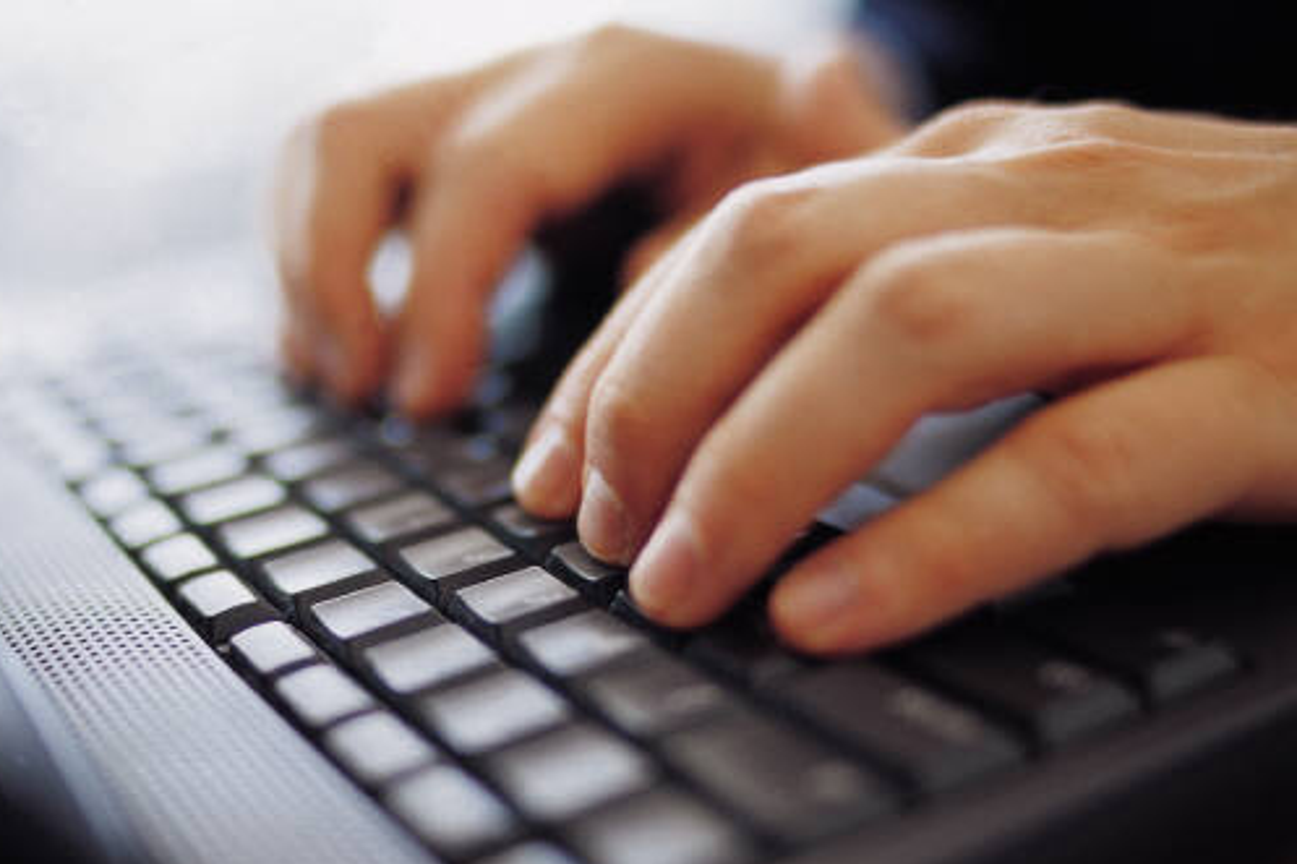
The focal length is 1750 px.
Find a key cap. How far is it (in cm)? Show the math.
Location: (904, 724)
Endpoints: (792, 682), (1008, 766)
Span in pixels = √((1008 − 792)² + (766 − 682)²) = 232 px
Physical span ≈ 3.5 cm
Distance = focal length × physical span ÷ span in pixels = 1750 × 3.5 ÷ 232 = 26.4 cm
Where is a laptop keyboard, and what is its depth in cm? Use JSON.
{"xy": [549, 643], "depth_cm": 30.4}
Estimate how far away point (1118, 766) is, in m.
0.257
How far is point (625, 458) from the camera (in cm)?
32.9
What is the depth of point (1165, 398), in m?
0.302
